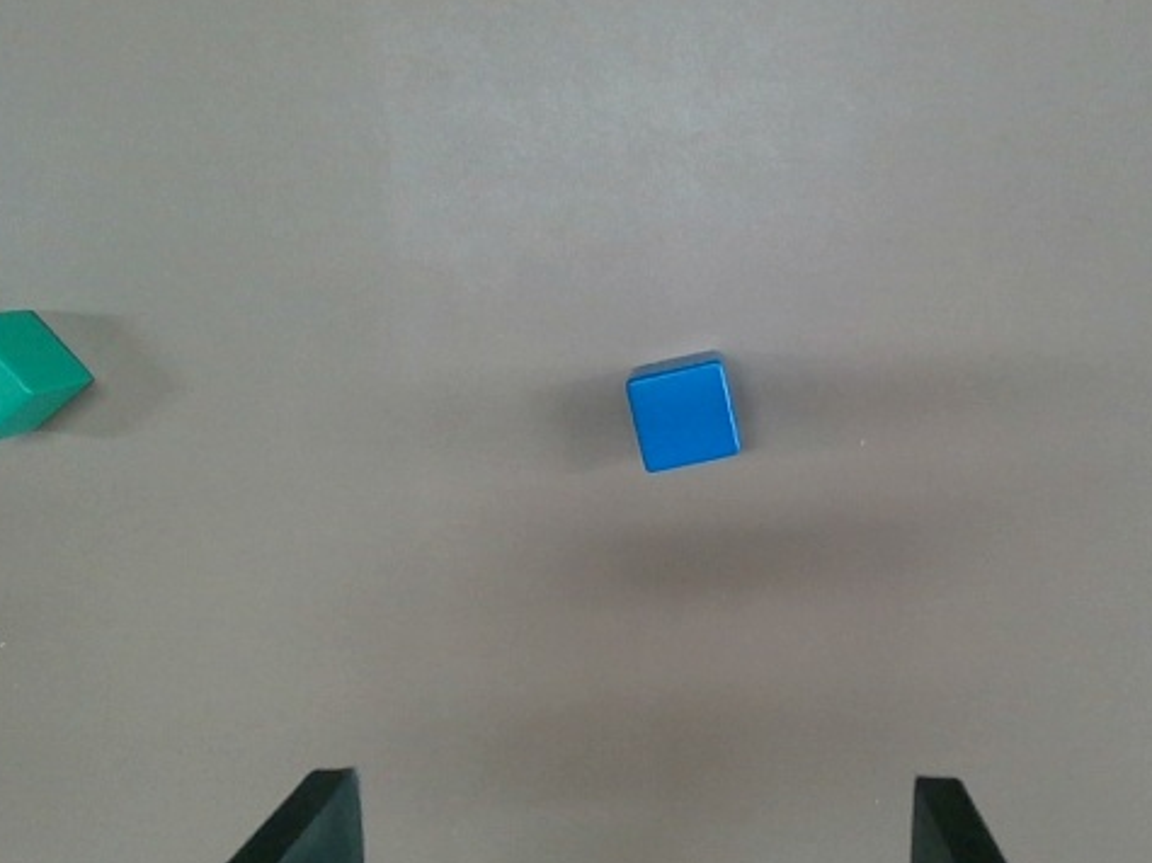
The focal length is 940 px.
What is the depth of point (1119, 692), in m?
0.565
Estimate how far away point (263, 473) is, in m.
0.527
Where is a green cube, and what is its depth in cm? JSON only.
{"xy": [6, 374], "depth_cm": 46.3}
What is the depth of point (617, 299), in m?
0.507
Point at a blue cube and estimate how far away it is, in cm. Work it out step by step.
Location: (685, 410)
Edges: (672, 359), (695, 463)
Span in the image = √((695 − 672)² + (463 − 359)²) = 107 px
Actual span ≈ 5.4 cm
Depth = focal length × actual span ÷ span in the image = 940 × 5.4 ÷ 107 = 47.4 cm
